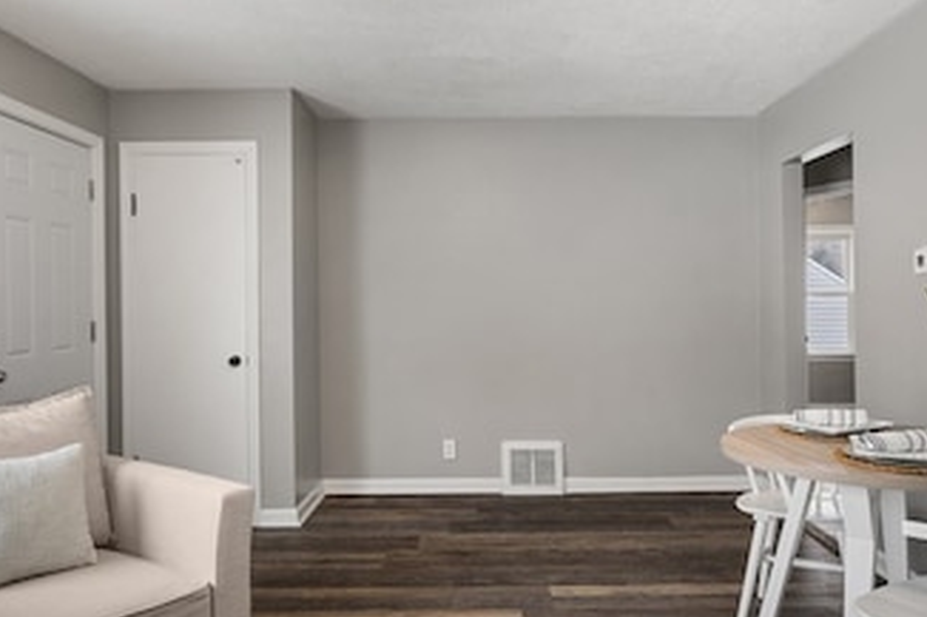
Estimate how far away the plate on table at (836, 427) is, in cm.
233.0
